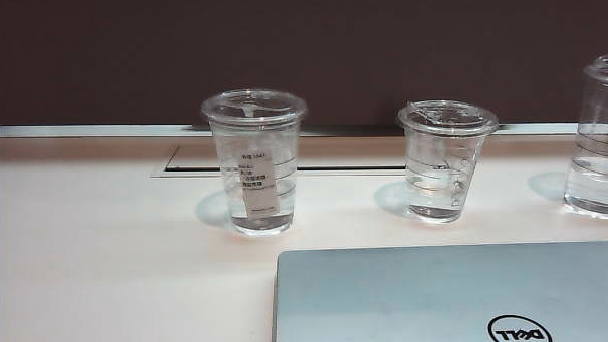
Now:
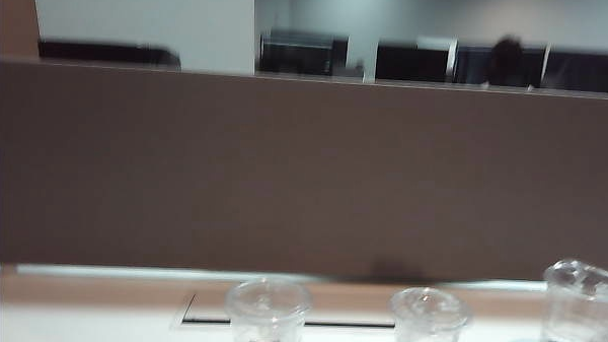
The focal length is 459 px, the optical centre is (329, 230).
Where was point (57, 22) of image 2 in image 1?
out of view
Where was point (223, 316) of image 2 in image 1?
[212, 164]
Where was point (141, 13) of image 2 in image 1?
out of view
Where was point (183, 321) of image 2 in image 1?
[166, 169]
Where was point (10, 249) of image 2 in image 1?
out of view
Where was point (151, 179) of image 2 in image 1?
[111, 7]
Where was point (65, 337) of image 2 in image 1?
[32, 186]
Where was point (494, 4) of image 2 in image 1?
out of view
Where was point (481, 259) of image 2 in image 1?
[500, 97]
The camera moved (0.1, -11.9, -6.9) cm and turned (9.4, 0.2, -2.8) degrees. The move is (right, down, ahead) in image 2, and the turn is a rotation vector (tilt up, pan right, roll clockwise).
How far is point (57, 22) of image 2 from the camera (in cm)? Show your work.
Same point in image 1: out of view, so can't triangulate
Depth ≈ 224.4 cm
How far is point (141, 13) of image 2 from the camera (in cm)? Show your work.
Same point in image 1: out of view, so can't triangulate
Depth ≈ 224.3 cm
